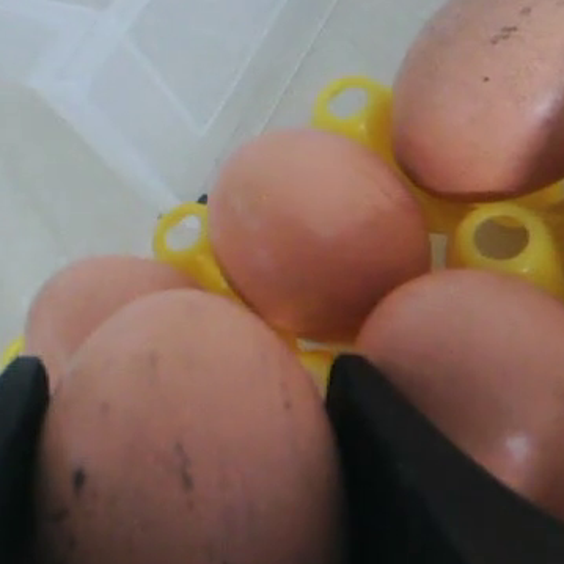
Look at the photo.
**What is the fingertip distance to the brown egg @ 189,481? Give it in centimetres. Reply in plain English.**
Something like 3.6 centimetres.

